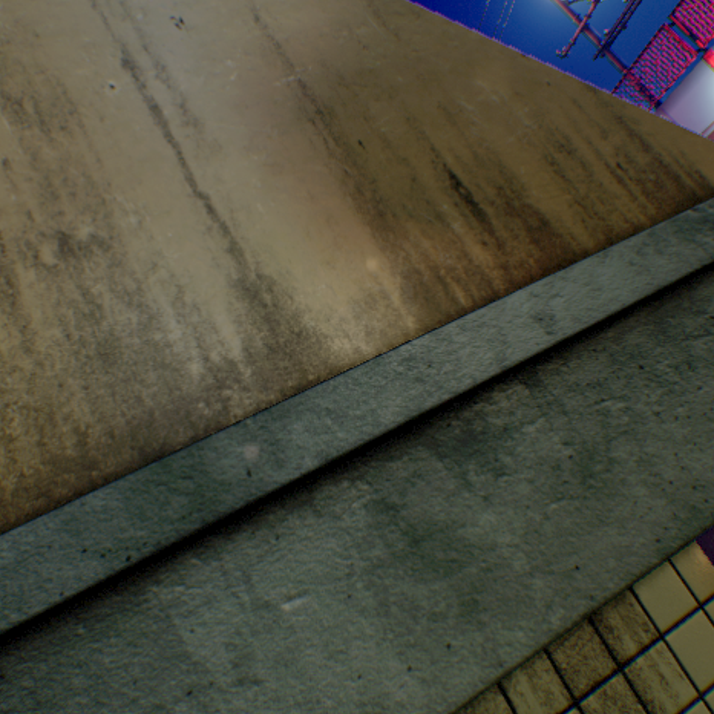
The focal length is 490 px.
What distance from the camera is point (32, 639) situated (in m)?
1.00

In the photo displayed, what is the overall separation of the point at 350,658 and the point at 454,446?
0.55m

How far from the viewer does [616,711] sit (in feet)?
3.92

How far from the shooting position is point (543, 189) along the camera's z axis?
1736 mm

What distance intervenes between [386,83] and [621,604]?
1789mm

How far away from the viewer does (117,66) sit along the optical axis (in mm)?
1631

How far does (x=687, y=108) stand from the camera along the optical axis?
12.7 metres

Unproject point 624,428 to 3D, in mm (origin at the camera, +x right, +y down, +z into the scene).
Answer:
(728, 193, 1417)

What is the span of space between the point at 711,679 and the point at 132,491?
1.43 meters

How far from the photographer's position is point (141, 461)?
1.20 m

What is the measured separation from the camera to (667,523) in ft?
4.39

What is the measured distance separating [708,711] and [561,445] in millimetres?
663

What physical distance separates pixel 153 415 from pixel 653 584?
52.8 inches

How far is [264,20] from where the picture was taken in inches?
71.8

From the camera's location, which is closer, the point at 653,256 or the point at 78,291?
the point at 78,291

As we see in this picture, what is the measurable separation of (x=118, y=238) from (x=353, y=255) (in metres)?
0.71

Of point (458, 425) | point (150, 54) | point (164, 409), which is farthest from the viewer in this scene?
point (150, 54)

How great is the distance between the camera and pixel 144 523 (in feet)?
3.45

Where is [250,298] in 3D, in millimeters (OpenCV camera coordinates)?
(-315, -174, 1405)

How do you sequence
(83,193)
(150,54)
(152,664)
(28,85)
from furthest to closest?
(150,54)
(28,85)
(83,193)
(152,664)

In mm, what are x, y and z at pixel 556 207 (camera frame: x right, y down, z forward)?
(673, -512, 1715)

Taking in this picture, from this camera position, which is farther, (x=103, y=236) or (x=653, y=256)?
(x=653, y=256)

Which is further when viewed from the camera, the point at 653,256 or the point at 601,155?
the point at 601,155
